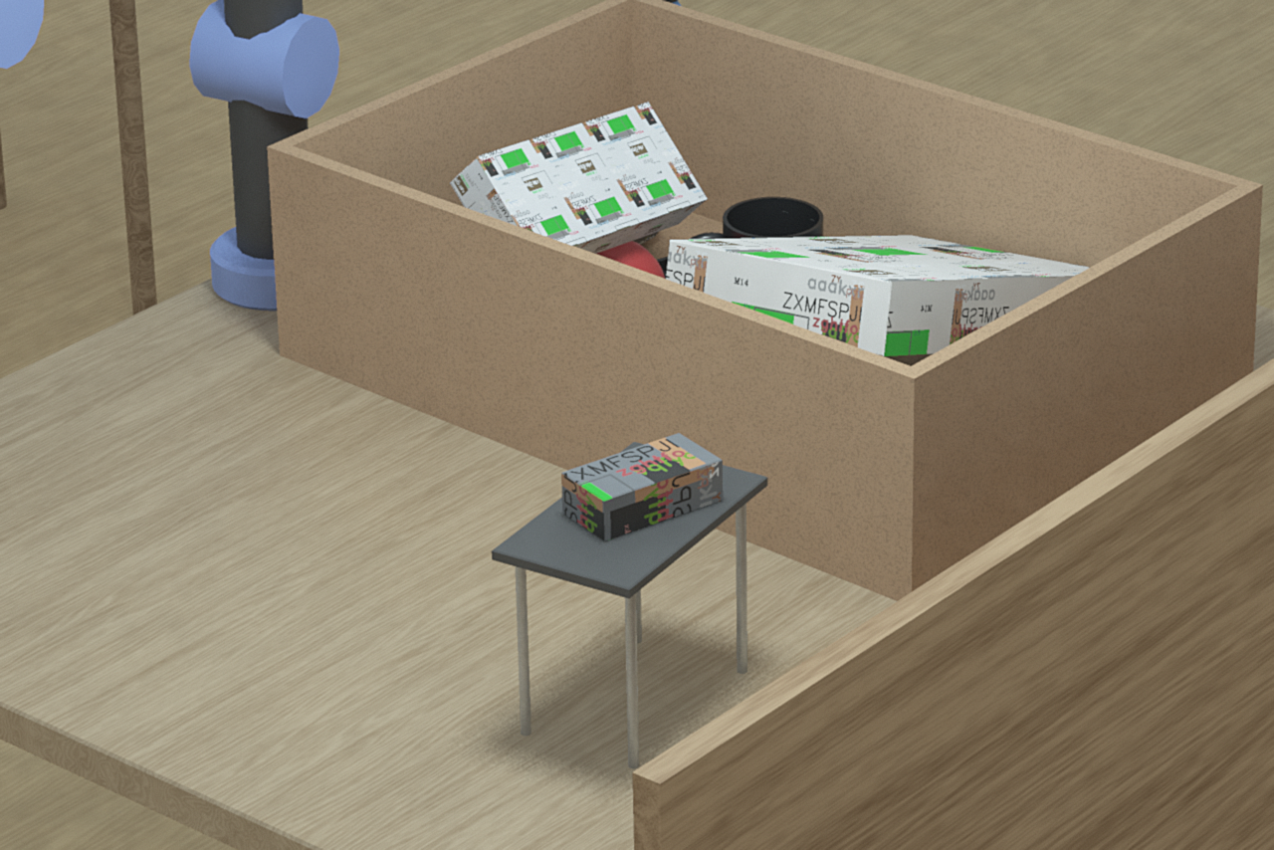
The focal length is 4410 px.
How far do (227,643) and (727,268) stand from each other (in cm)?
45.6

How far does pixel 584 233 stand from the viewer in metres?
3.191

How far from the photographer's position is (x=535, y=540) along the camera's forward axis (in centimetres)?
274.3

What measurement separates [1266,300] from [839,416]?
207.7cm

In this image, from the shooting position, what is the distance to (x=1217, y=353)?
315.1cm

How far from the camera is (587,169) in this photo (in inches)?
126.94

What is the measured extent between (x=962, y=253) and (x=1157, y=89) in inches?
89.23

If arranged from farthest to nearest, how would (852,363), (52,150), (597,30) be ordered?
(52,150) > (597,30) > (852,363)

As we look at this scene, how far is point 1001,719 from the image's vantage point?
272.2 centimetres

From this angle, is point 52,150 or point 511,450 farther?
point 52,150

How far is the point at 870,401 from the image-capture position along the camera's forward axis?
114.13 inches

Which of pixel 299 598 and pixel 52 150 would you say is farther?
pixel 52 150

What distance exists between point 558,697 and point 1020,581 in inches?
13.09

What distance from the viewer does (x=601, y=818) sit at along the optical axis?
2713 millimetres

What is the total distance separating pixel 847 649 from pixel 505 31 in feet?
10.404

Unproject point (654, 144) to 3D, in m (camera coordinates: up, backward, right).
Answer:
(0.208, -3.277, 0.013)

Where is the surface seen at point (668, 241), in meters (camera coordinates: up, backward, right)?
(0.144, -3.462, 0.025)

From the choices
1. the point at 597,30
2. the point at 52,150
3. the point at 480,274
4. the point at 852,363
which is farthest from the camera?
the point at 52,150

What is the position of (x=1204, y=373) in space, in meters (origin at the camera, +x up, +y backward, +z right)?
(0.037, -3.145, 0.405)

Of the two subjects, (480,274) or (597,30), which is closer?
(480,274)

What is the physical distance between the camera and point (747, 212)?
331.6 cm

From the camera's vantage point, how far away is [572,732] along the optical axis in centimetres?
280.5

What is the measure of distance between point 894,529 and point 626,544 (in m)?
0.260
